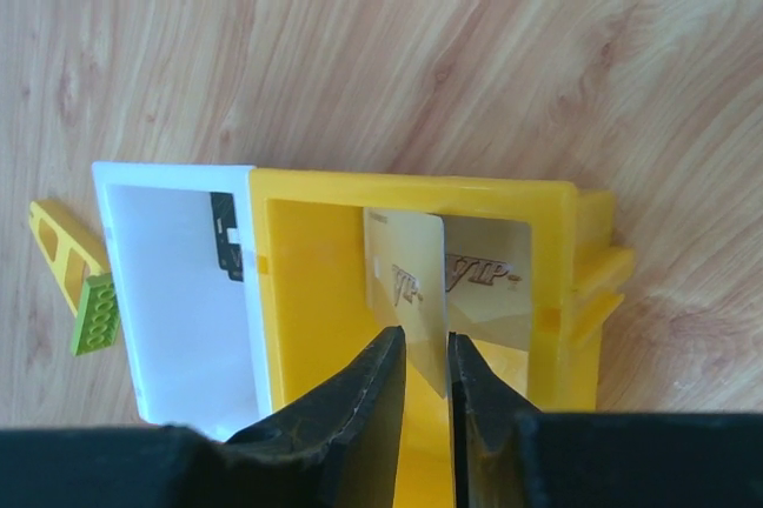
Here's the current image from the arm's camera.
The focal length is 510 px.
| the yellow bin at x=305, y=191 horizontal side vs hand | left |
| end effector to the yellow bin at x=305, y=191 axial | 4.8 cm |
